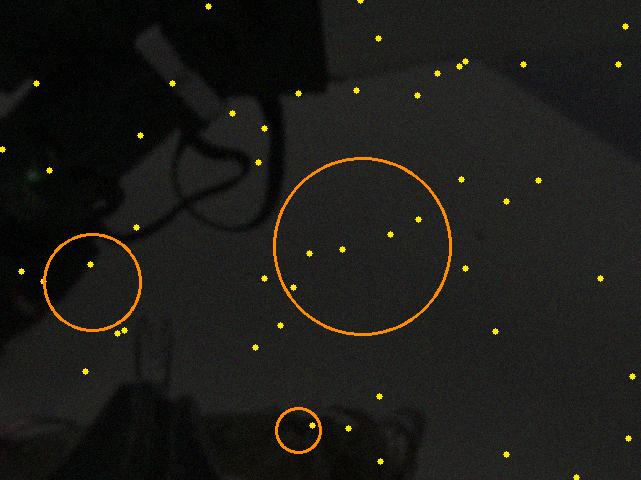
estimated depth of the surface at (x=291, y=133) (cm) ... 71
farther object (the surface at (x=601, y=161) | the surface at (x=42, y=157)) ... surface at (x=601, y=161)
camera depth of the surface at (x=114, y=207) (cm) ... 44
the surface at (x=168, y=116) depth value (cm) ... 36
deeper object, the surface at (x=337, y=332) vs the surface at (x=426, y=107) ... surface at (x=426, y=107)
